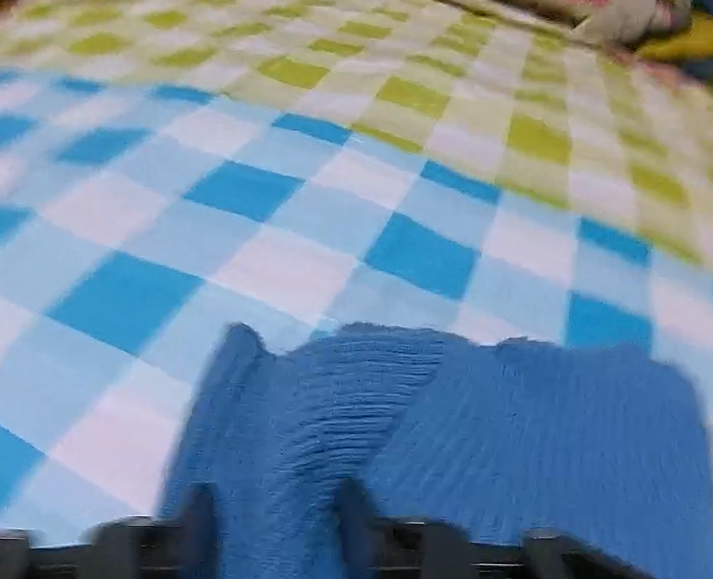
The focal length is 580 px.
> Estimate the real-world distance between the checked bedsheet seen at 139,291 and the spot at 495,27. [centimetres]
75.4 centimeters or so.
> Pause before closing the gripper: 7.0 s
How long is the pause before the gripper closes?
7.0 s
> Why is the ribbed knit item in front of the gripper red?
It isn't red, it's blue.
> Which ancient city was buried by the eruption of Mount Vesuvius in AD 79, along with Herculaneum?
Pompeii
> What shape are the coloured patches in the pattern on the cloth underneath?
The patches are squares or rectangles, skewed by the camera angle.
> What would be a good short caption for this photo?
Gripper over a knit item on patterned cloth
